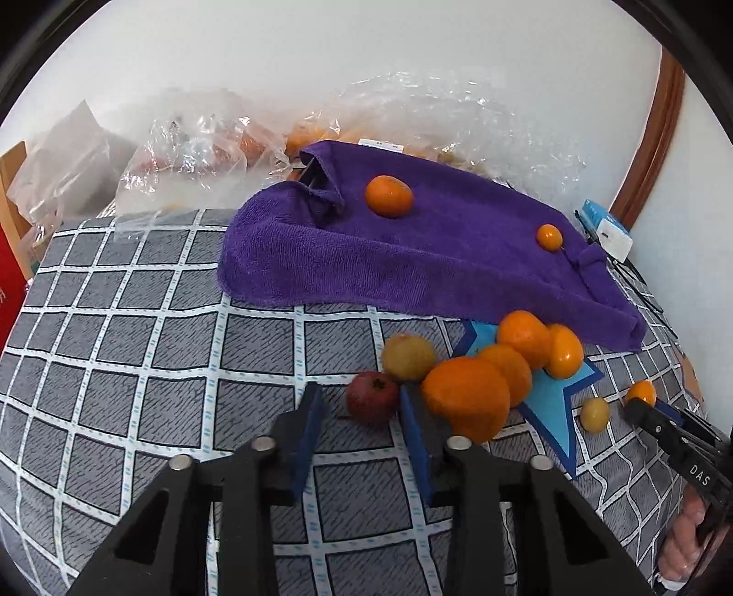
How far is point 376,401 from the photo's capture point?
11.2cm

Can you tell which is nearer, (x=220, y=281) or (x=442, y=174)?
(x=220, y=281)

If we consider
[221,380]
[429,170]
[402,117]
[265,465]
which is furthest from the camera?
[402,117]

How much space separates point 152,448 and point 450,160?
0.428 m

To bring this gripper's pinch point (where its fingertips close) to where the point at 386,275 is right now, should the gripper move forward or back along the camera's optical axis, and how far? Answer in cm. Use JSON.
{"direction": "forward", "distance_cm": 2.2}

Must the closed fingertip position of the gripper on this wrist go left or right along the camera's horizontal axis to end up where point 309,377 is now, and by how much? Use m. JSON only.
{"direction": "left", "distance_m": 0.025}

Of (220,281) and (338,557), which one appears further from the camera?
(220,281)

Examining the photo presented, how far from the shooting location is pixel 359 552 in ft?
0.268

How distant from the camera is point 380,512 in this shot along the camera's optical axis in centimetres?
9.5

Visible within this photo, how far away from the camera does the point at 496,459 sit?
0.069 meters

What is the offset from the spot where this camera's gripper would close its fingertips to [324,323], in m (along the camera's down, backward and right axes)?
(-0.032, -0.023, -0.021)

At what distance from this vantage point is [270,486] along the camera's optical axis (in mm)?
63

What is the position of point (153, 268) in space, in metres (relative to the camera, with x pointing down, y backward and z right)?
(-0.034, -0.152, -0.143)

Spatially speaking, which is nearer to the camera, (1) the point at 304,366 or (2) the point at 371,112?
(1) the point at 304,366

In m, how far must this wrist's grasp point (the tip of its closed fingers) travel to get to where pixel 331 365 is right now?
0.020

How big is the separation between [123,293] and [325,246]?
0.138 meters

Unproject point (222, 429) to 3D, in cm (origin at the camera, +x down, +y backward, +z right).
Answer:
(4.8, -10.4, -6.0)

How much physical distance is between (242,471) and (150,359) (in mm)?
96

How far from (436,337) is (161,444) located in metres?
0.155

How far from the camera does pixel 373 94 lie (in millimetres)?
285

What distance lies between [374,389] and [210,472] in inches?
2.83

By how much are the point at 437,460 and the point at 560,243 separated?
30.5 cm

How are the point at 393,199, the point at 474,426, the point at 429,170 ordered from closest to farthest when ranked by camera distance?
1. the point at 474,426
2. the point at 393,199
3. the point at 429,170

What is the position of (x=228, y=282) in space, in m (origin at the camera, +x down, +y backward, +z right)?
(-0.020, -0.145, -0.075)

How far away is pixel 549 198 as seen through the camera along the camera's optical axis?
14.83 inches

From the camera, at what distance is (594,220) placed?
0.384 m

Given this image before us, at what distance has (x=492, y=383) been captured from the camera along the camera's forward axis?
103mm
